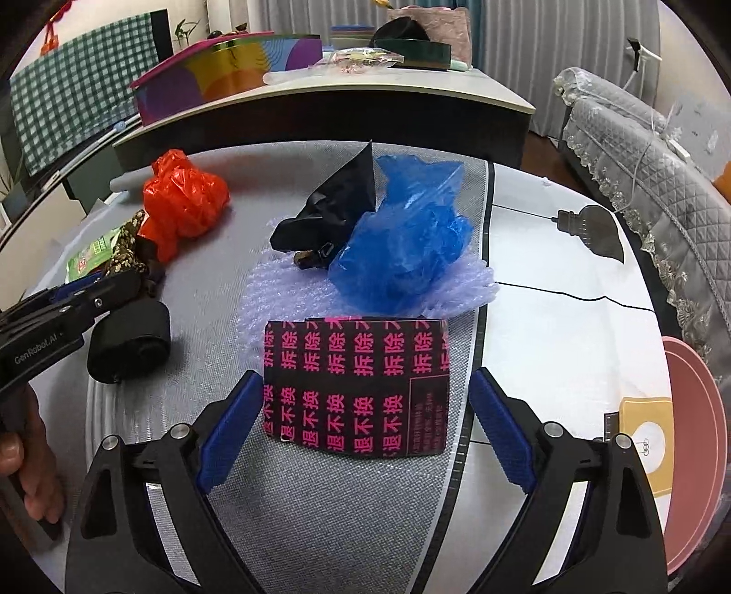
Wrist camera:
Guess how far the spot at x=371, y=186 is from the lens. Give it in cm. 12.9 cm
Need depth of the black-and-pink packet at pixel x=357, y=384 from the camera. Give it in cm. 10.2 cm
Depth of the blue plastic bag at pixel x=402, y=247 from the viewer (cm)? 10.9 cm
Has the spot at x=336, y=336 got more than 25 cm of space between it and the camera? no
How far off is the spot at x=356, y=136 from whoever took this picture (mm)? 203 mm
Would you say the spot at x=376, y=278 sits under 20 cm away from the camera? yes
